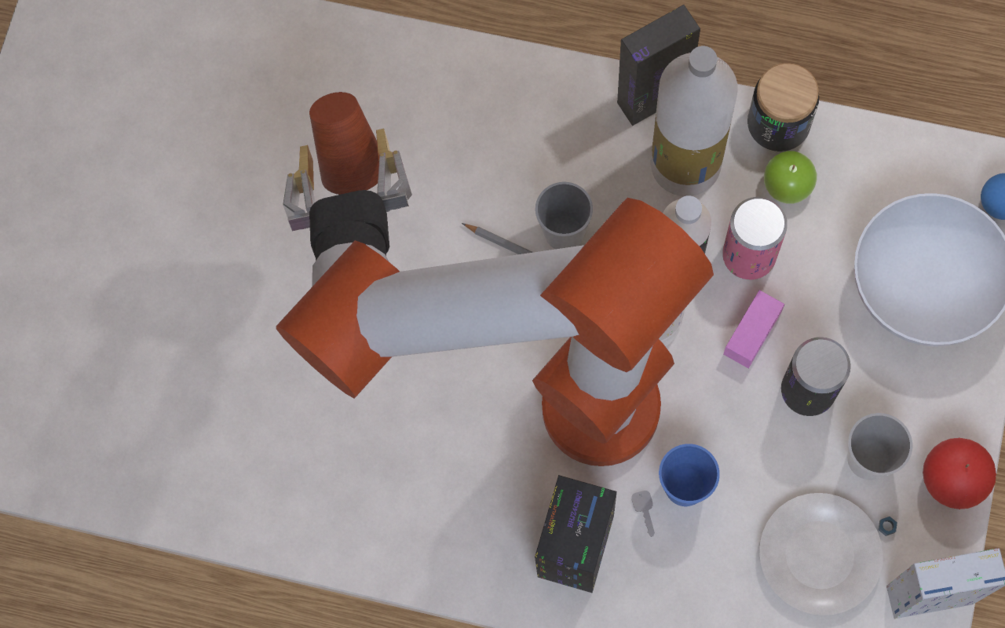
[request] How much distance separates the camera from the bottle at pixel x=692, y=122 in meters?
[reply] The bottle at pixel x=692, y=122 is at a depth of 1.99 m.
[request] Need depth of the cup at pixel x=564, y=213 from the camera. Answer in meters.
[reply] The cup at pixel x=564, y=213 appears at a camera distance of 2.20 m.
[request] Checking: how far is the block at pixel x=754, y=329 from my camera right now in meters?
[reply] The block at pixel x=754, y=329 is at a depth of 2.12 m.
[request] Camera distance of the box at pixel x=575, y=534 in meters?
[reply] The depth at the box at pixel x=575, y=534 is 1.93 m.
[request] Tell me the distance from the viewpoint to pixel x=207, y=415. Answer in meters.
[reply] The distance between the lens and pixel x=207, y=415 is 2.15 m.
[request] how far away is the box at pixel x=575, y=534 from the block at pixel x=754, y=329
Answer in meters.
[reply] The segment joining the block at pixel x=754, y=329 and the box at pixel x=575, y=534 has a length of 0.36 m.
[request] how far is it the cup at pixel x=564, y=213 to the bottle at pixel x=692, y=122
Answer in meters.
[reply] The straight-line distance between the cup at pixel x=564, y=213 and the bottle at pixel x=692, y=122 is 0.27 m.
